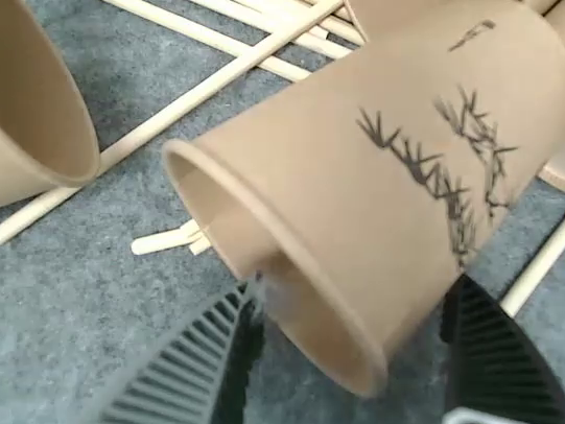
Question: Let me know how far beyond the point at x=284, y=404 the point at x=171, y=65 sits along the viewing direction. (Unit: m) Tell me briefly.
Answer: 0.031 meters more distance.

Question: how far away is the point at x=460, y=188 from the camera in this shot
(Unit: m) Tell me briefly.
Answer: Maybe 0.097 meters.

Question: What's the distance to the point at x=491, y=47 from the camera position? (Unit: m) Tell me briefly.
Answer: About 0.109 meters.

Question: depth from camera for the point at x=276, y=209
(Unit: m) Tell me briefly.
Answer: Maybe 0.080 meters.

Question: need distance the point at x=276, y=209 to the point at x=460, y=188
(Unit: m) Tell me briefly.
Answer: Roughly 0.042 meters.

Question: The point at x=399, y=40 is how far from the camera? (Unit: m) Tell me briefly.
Answer: Around 0.110 meters.

Question: Please tell me the depth of the point at x=504, y=232 as seen from the camera. (Unit: m) Tell me briefly.
Answer: Estimated at 0.167 meters.

